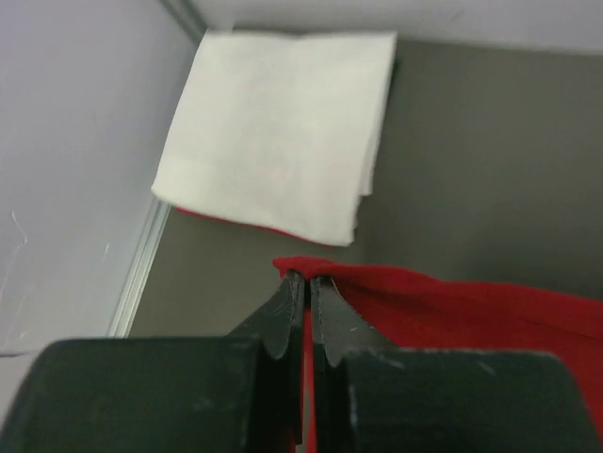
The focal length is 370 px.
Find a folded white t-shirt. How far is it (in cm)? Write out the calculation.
Position in the image: (277, 131)
Edge pixels: (252, 225), (299, 36)
Span in the image = √((299 - 252)² + (225 - 36)²) = 195 px
Real span ≈ 22.0 cm
Distance = focal length · real span / span in the image = 370 · 22.0 / 195 = 41.7 cm
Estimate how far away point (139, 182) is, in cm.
49.9
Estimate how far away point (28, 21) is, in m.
0.335
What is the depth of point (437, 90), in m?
0.395
